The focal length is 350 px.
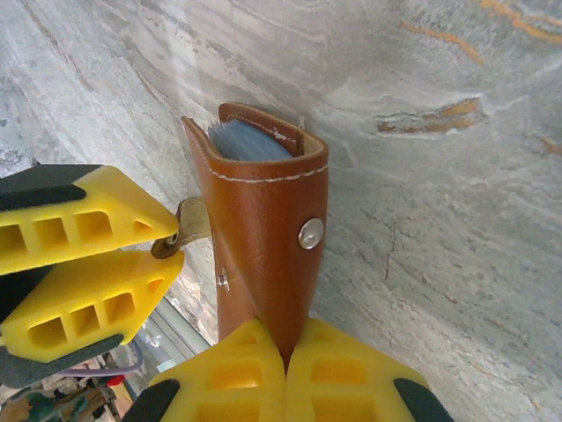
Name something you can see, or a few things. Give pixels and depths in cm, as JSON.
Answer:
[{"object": "credit cards", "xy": [251, 139], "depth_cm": 9.8}]

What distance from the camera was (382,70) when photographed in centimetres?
7.8

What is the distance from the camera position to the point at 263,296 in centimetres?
7.2

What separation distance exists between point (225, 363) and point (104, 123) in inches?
8.48

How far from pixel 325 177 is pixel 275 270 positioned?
0.021 metres

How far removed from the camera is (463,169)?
7.3 cm

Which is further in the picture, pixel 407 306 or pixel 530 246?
pixel 407 306

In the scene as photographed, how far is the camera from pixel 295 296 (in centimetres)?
7.2

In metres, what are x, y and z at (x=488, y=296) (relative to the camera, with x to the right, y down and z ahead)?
(0.049, 0.020, 0.080)

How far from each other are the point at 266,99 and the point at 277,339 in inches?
2.84

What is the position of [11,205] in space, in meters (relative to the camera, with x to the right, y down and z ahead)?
(-0.082, -0.002, 0.103)

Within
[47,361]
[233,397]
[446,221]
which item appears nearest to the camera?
[233,397]

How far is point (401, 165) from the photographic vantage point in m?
0.084

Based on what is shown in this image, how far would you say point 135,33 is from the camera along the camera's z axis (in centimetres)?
15.4

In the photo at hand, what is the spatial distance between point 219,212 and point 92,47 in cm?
18.3

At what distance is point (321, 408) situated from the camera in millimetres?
58

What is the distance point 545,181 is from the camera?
0.063m
